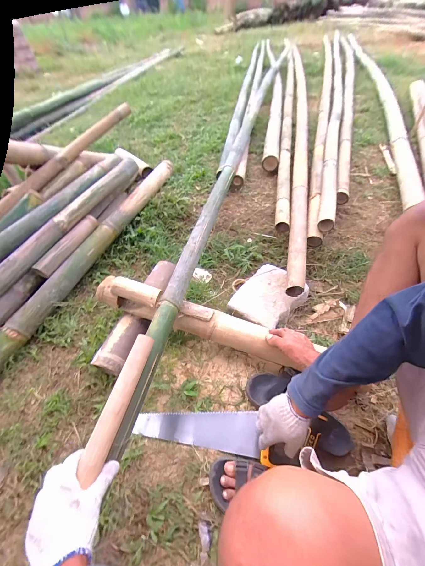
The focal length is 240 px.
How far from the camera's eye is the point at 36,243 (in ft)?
2.762

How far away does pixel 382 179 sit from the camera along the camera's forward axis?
1133 millimetres

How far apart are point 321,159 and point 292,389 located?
1.077 meters

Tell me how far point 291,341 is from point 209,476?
373 mm

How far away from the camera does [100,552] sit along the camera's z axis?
0.502 meters

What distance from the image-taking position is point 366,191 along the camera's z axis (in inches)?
42.85

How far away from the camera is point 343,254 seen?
92.3 cm

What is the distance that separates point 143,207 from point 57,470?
3.286 ft

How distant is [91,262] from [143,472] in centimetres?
74.6

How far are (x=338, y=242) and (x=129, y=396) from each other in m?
0.906

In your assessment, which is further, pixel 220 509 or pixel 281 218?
pixel 281 218

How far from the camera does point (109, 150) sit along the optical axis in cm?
168.5

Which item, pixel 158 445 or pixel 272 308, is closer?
pixel 158 445

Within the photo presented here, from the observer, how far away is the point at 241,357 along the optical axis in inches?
28.76

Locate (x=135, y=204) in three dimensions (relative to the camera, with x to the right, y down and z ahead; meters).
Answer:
(-0.370, -0.373, 1.143)

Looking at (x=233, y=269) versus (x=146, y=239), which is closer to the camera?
(x=233, y=269)

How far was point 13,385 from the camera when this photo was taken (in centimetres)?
73.8

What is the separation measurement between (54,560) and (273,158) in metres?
1.444

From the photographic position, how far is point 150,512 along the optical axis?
53.6 cm

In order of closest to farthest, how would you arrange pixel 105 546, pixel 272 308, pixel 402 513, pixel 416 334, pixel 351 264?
pixel 402 513
pixel 416 334
pixel 105 546
pixel 272 308
pixel 351 264

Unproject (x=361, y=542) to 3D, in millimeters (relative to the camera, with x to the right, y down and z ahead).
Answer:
(106, 185, 171)

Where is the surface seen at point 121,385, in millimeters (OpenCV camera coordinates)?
(-183, 207, 483)

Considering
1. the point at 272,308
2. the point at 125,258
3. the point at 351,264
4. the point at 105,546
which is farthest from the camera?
the point at 125,258
